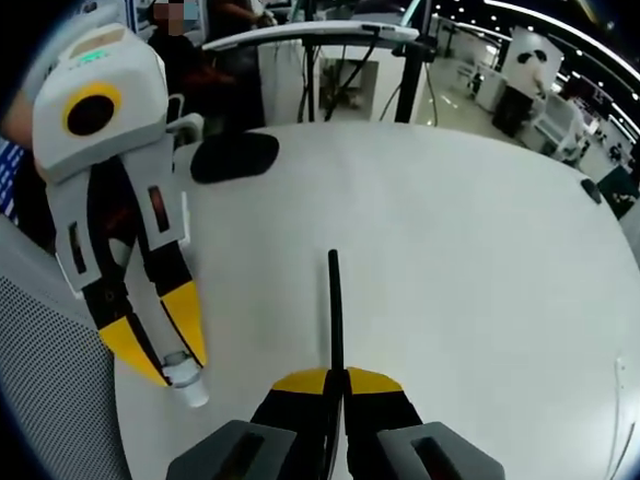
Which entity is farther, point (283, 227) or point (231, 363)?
point (283, 227)

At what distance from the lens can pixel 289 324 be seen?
14.2 centimetres

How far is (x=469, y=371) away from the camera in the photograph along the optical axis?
0.383 ft

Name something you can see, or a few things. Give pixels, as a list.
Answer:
- black cable [335, 302]

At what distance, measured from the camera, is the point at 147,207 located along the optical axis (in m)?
0.100

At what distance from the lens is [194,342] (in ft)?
0.354

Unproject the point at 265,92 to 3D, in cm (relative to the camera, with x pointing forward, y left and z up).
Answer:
(121.2, 34.8, 93.2)

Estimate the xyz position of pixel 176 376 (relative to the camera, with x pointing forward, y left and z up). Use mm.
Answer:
(94, 81, -74)

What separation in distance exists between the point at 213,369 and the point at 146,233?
9.3cm

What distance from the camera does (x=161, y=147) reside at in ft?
0.342

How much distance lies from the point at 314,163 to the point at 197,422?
252mm

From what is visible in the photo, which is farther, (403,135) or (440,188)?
(403,135)

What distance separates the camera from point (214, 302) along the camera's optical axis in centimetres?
14.9

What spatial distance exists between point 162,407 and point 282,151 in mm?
273

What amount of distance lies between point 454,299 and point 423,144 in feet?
0.709

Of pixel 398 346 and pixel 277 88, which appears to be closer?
pixel 398 346

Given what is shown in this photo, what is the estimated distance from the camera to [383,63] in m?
1.250

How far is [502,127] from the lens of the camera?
7.044 feet
